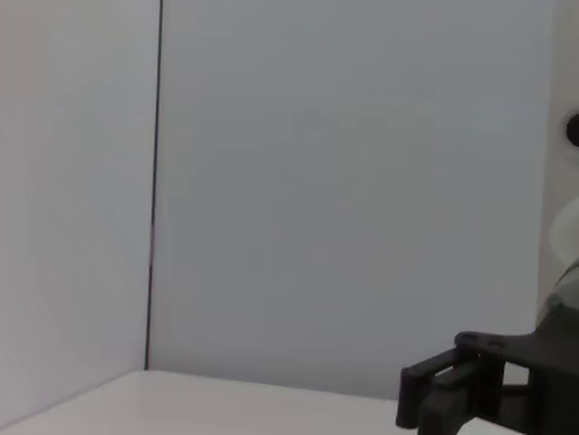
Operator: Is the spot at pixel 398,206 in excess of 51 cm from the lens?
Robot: Yes
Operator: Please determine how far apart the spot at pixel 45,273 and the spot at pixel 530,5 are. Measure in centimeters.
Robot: 48.4 cm
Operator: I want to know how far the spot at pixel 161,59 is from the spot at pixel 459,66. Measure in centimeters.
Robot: 28.7 cm
